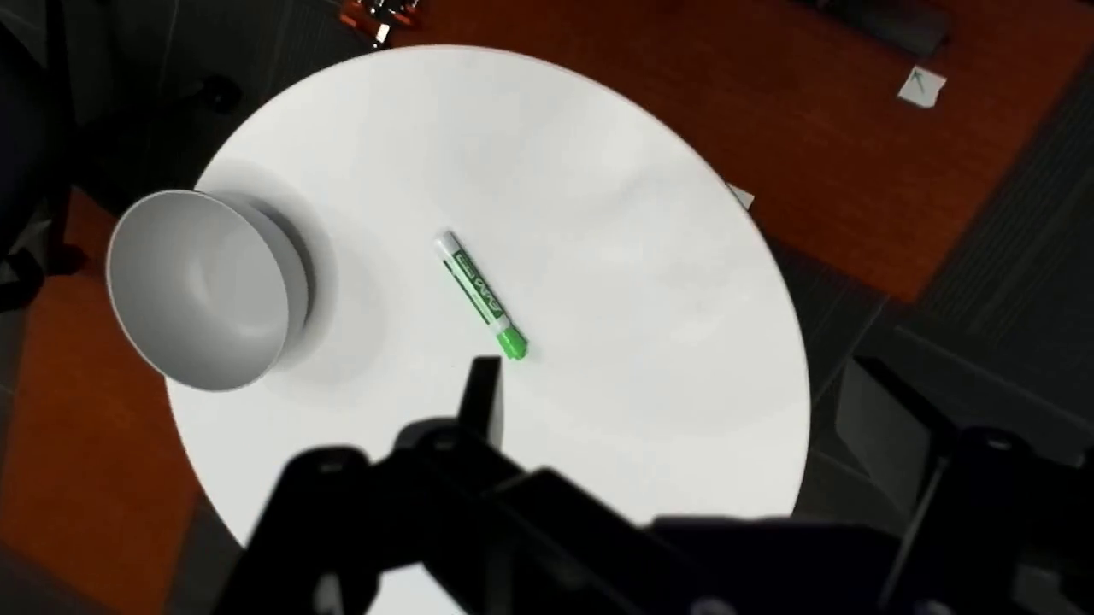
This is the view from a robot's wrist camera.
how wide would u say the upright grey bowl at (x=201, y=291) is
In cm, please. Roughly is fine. 18 centimetres
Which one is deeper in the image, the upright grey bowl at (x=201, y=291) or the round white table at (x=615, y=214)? the upright grey bowl
